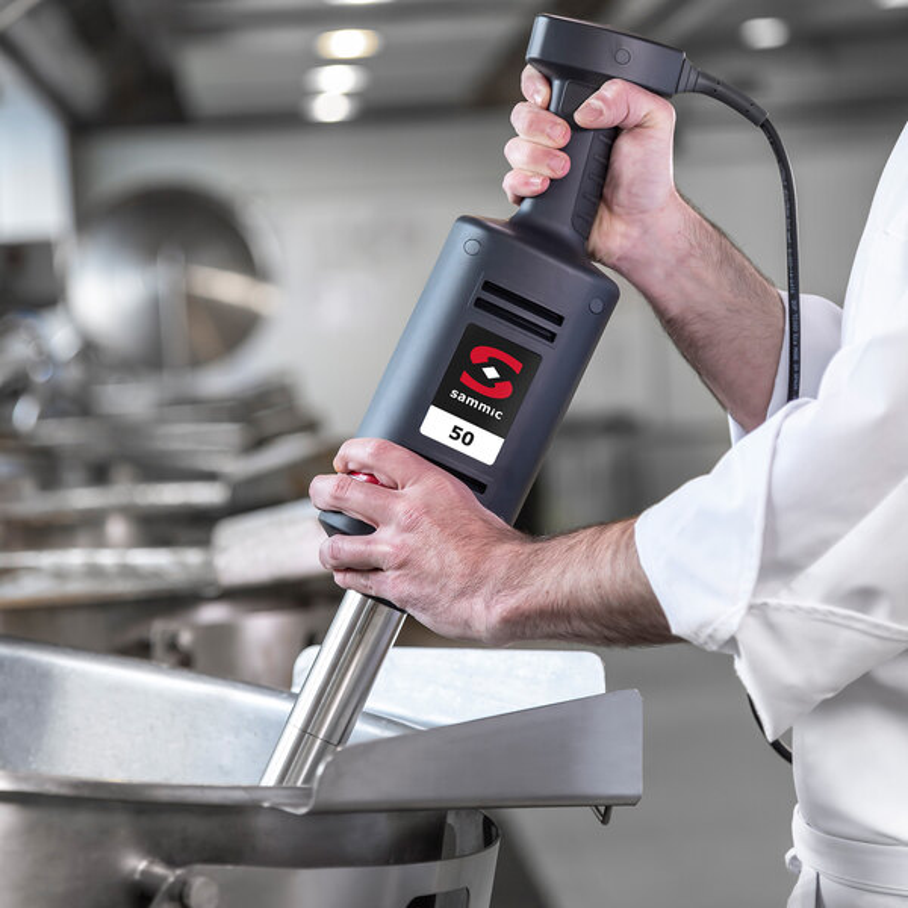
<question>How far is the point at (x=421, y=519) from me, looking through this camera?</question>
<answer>Around 129.7 centimetres</answer>
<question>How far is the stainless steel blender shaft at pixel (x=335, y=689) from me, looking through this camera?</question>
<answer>Around 131.0 centimetres</answer>
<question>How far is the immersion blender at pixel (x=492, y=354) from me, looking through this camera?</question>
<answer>Around 135.2 centimetres</answer>
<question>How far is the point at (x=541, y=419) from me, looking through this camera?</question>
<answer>Around 135.9 centimetres</answer>
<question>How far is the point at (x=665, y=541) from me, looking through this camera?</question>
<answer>Around 119.8 centimetres</answer>
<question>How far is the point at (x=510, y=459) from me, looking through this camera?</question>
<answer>Around 135.1 centimetres</answer>
